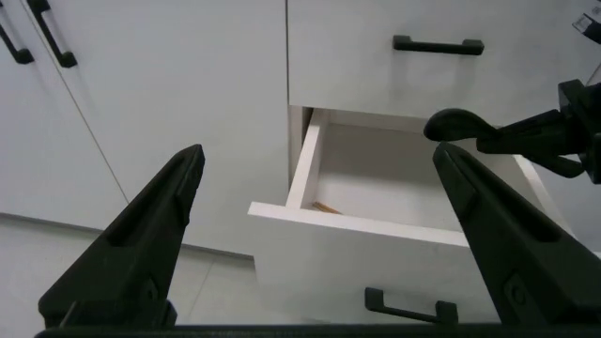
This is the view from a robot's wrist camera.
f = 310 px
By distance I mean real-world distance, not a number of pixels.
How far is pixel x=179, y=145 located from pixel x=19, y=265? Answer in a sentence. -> The real-world distance between pixel x=179, y=145 and pixel x=19, y=265 is approximately 26.8 in.
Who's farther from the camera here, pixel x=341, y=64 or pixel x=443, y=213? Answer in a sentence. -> In this photo, of pixel x=341, y=64 and pixel x=443, y=213, the more distant one is pixel x=443, y=213.
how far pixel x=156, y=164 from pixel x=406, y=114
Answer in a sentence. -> The actual distance between pixel x=156, y=164 and pixel x=406, y=114 is close to 18.1 in.
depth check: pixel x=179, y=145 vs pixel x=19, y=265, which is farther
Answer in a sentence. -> Of pixel x=179, y=145 and pixel x=19, y=265, the one with the larger depth is pixel x=19, y=265.
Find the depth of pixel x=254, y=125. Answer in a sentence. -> The estimated depth of pixel x=254, y=125 from the camera is 19.6 in.
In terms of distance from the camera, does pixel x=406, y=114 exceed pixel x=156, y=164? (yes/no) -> no
